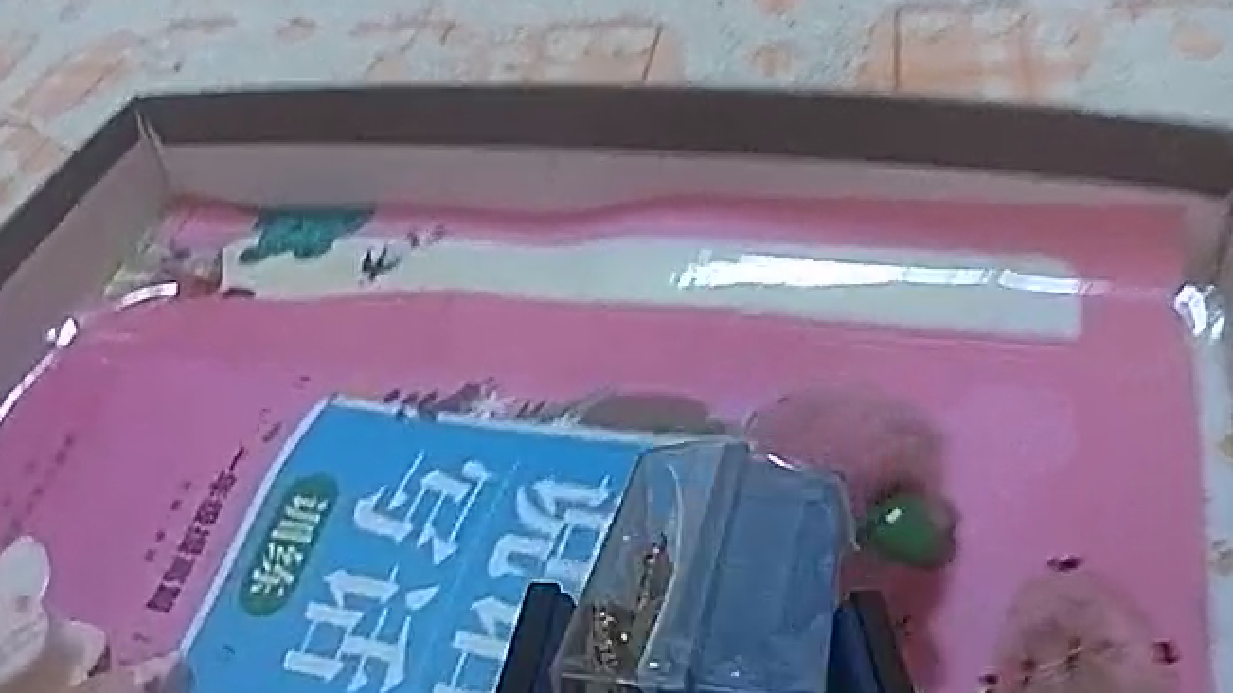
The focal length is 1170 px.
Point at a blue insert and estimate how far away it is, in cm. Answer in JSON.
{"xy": [716, 667], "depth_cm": 10.0}
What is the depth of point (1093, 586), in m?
0.191
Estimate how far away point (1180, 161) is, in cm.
24.0
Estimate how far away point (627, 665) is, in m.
0.101
